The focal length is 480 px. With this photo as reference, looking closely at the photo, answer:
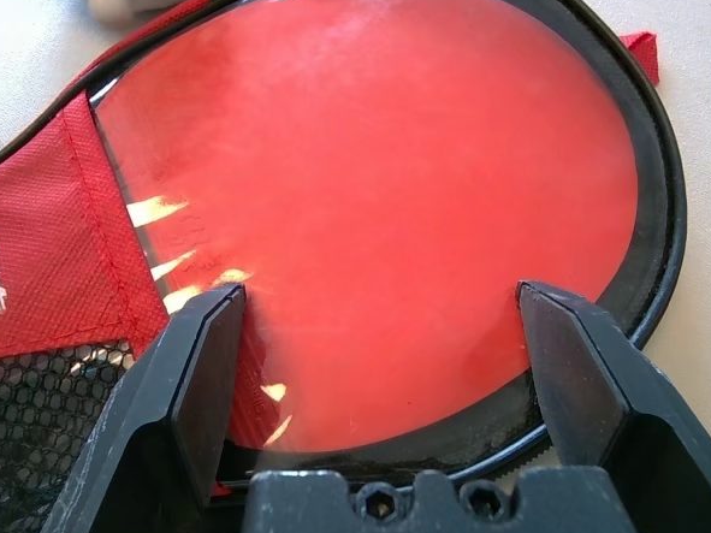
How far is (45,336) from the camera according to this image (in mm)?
128

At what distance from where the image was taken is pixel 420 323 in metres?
0.125

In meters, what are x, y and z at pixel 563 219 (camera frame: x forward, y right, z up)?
(0.134, 0.058, 0.013)

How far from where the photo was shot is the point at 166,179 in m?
0.141

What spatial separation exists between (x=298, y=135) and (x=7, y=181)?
0.089 metres

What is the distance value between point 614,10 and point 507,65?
66 mm

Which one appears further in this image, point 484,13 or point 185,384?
point 484,13

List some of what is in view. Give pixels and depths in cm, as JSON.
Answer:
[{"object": "ping-pong paddle", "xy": [374, 211], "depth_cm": 13.5}]

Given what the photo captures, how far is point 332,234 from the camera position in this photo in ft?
0.435

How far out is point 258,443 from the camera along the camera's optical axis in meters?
0.118

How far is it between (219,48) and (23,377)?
0.116 meters

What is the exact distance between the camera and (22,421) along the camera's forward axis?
0.120 m

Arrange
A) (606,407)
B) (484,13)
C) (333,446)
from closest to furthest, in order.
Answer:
(606,407) → (333,446) → (484,13)

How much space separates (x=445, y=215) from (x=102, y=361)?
10.2cm

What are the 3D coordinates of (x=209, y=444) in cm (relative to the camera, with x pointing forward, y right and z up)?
(9.0, -2.8, -3.4)

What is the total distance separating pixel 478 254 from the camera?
130 mm

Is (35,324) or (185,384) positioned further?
(35,324)

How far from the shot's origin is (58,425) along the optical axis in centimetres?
12.0
